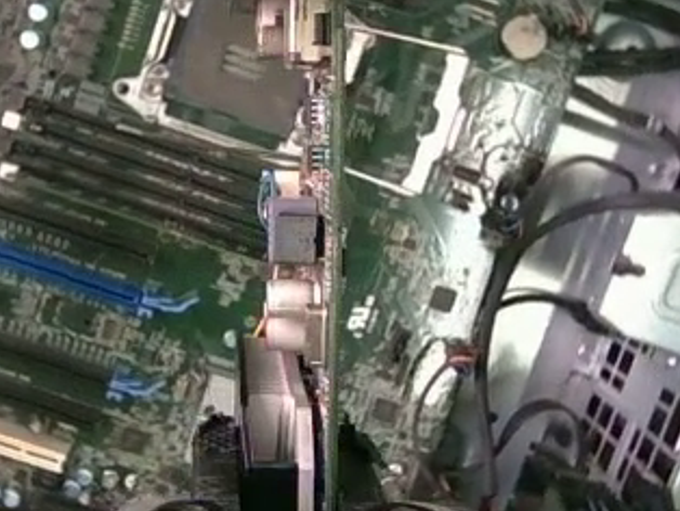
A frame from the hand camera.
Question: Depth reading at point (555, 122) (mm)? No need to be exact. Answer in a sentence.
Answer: The scene depth at point (555, 122) is 395 mm.

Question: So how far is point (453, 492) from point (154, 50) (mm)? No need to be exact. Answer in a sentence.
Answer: Taking depth into account, point (453, 492) and point (154, 50) are 247 mm apart.

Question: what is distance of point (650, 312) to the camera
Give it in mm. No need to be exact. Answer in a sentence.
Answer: The camera sees point (650, 312) at a depth of 329 mm.

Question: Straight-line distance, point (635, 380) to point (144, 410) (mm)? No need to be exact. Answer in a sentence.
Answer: The Euclidean distance from point (635, 380) to point (144, 410) measures 220 mm.

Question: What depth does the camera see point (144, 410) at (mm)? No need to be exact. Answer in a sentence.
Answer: The z-distance from the camera to point (144, 410) is 396 mm.

